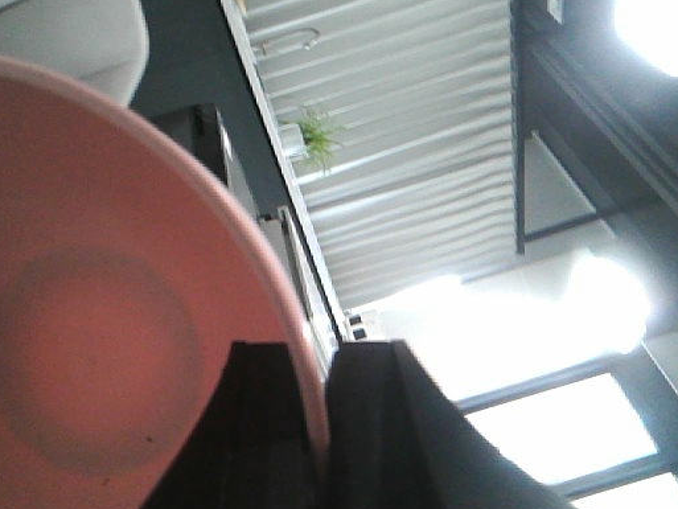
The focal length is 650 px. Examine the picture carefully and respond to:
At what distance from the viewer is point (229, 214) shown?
3.89 inches

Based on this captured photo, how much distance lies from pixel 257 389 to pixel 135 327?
0.066 m

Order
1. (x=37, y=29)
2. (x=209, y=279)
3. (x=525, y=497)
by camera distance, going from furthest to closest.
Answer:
(x=37, y=29)
(x=209, y=279)
(x=525, y=497)

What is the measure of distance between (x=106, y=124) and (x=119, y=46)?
0.966 metres

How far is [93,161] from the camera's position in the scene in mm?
126

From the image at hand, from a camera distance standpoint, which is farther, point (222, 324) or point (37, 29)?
point (37, 29)

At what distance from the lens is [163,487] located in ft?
0.255

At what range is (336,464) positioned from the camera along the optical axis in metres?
0.086

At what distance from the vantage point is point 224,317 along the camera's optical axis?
142 mm

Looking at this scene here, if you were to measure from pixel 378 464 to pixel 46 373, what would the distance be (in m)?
0.105

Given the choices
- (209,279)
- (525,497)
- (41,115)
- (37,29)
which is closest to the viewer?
(525,497)

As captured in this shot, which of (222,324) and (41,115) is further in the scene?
(222,324)

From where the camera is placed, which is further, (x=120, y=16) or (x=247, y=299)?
(x=120, y=16)

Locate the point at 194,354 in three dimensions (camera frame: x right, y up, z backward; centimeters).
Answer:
(-3.3, -2.3, -15.1)

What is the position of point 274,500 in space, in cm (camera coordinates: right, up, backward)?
(-0.7, -2.8, -7.6)

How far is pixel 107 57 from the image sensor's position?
982 millimetres

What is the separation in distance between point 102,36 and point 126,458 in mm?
948

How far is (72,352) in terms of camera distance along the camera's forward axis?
0.156 metres

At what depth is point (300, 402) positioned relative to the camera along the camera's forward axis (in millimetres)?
94

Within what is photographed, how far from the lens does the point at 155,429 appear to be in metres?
0.156

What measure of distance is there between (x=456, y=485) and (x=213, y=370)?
0.289ft

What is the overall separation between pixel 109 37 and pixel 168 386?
94.8cm

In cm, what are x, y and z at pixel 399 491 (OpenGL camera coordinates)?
(0.7, -2.8, -8.1)
